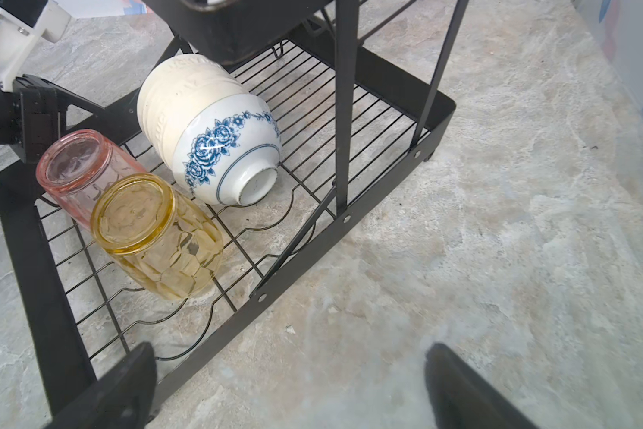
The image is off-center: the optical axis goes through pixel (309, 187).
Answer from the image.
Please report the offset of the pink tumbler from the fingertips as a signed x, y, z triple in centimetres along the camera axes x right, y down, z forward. (-16.7, -7.3, 14.3)
